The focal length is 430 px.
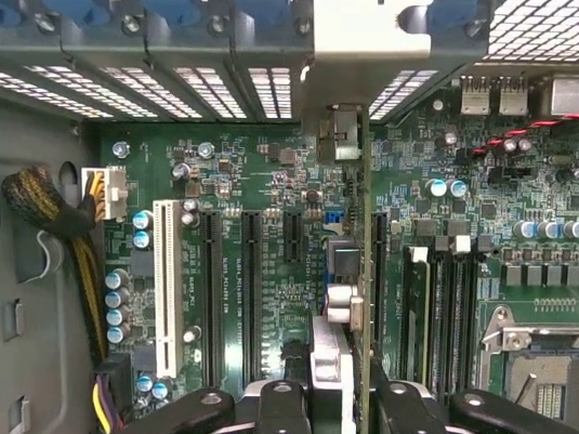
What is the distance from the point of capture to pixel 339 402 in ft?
0.37

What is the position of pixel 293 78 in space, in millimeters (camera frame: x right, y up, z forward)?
(1, 42, 129)

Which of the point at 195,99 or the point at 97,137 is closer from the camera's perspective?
the point at 195,99

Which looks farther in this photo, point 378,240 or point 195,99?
point 378,240

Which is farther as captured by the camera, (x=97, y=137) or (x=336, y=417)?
(x=97, y=137)

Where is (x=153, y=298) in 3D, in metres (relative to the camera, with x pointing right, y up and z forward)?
(-0.069, -0.041, 0.216)

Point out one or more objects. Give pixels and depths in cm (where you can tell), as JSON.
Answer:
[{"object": "green motherboard", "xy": [274, 189], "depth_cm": 21.3}, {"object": "processor socket", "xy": [551, 364], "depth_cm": 21.3}, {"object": "gpu", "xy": [360, 233]}]

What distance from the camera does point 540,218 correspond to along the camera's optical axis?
21.1cm

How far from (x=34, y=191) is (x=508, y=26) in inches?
6.59

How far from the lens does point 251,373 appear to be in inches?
8.52

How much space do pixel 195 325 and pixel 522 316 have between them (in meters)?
0.17

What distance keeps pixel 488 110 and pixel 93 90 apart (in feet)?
0.54

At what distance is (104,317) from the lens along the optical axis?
0.21 m

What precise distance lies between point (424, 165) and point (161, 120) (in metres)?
0.13

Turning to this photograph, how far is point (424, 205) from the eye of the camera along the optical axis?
0.21 meters

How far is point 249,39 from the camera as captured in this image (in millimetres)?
103

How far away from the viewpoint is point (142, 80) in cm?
13.2

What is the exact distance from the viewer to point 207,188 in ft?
0.70
